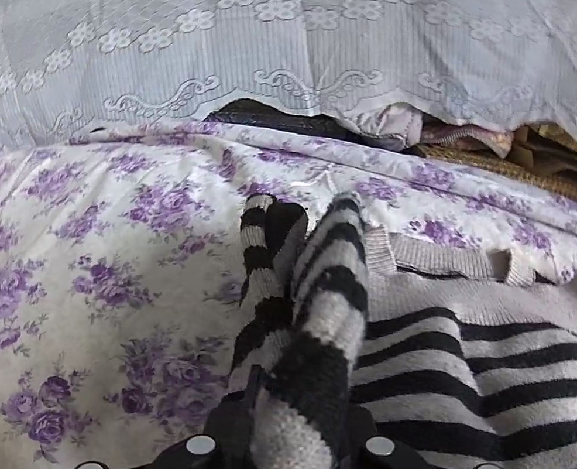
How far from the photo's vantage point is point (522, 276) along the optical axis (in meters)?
0.259

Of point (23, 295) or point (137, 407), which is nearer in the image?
point (137, 407)

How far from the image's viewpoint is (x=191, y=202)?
0.308 metres

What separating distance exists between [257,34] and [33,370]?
460 millimetres

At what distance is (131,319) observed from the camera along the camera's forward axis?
210mm

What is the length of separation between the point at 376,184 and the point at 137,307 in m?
0.236

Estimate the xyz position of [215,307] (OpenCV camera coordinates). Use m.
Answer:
(-0.048, 0.047, 0.230)

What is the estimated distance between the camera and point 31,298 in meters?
0.201

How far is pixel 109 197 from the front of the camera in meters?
0.301

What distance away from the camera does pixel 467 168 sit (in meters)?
0.389

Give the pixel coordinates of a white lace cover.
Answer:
(235, 22)

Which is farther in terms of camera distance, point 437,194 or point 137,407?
point 437,194

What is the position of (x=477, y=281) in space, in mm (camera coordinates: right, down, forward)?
(143, 32, 244)

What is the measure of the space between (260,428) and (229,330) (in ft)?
0.465

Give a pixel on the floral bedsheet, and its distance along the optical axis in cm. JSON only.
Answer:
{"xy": [1, 286], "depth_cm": 20.7}

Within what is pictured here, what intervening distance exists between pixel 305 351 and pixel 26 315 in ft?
0.666

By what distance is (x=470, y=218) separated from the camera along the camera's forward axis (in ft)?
0.993

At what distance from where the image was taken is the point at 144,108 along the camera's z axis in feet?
1.591

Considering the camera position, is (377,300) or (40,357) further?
(377,300)
